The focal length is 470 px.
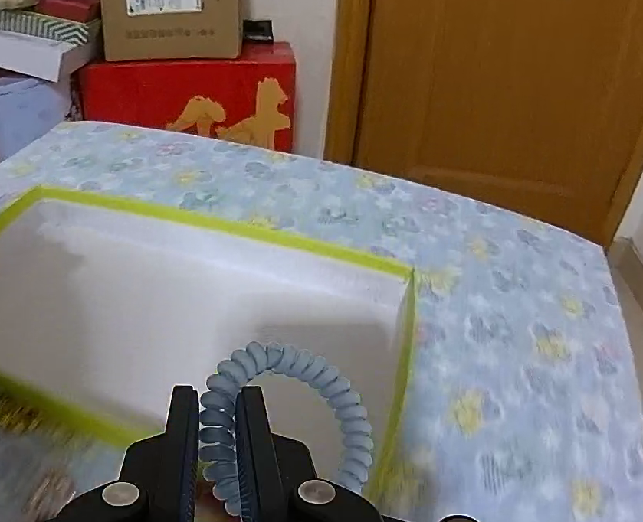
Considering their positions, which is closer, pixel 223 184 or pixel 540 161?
pixel 223 184

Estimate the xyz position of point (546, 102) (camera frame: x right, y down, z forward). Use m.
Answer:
(0.545, -0.364, 0.977)

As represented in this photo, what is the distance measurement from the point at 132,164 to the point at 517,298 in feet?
1.13

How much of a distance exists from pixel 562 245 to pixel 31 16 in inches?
32.29

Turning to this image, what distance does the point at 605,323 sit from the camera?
0.32 metres

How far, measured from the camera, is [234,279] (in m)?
0.30

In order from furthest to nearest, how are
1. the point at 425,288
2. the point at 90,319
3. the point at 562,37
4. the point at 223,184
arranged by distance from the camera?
the point at 562,37
the point at 223,184
the point at 425,288
the point at 90,319

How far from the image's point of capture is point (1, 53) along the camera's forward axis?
0.60 meters

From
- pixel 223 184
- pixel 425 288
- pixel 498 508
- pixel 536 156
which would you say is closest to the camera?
pixel 498 508

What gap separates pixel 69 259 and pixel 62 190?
0.06 metres

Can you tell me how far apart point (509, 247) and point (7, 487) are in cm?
38.3

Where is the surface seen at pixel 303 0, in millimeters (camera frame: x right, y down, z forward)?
(-10, -524, 851)

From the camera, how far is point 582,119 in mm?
1005

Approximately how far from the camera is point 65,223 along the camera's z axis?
0.32 m

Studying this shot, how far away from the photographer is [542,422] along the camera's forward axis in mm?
243

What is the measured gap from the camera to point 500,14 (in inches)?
33.23

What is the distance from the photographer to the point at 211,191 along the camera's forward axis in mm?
378

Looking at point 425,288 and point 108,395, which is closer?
point 108,395

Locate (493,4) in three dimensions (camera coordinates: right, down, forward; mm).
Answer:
(383, -522, 831)

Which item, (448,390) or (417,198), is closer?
(448,390)

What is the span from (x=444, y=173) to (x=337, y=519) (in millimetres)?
1088

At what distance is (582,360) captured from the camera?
285 mm

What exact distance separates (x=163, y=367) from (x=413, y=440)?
0.450 feet
